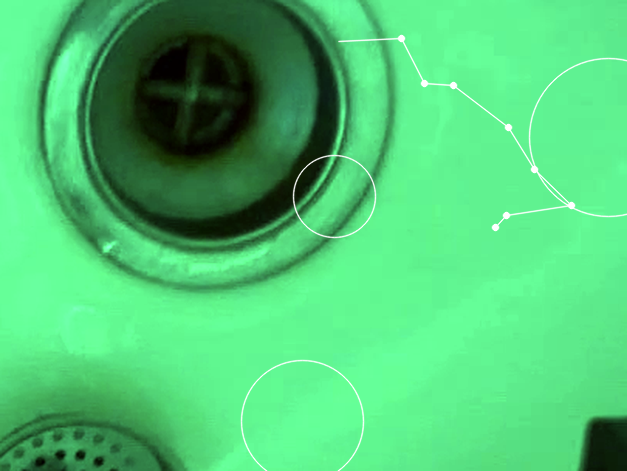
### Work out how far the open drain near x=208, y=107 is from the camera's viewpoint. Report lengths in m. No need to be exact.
0.37 metres

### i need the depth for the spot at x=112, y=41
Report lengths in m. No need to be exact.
0.35 metres

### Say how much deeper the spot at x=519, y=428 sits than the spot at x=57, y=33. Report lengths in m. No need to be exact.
0.08 metres

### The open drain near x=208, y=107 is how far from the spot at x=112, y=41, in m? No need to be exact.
0.04 metres

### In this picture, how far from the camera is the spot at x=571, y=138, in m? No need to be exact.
0.40 metres

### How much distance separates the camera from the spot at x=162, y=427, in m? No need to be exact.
0.39 metres

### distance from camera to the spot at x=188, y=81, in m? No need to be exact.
0.37 metres

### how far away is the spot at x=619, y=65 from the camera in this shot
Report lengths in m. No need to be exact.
0.40 metres

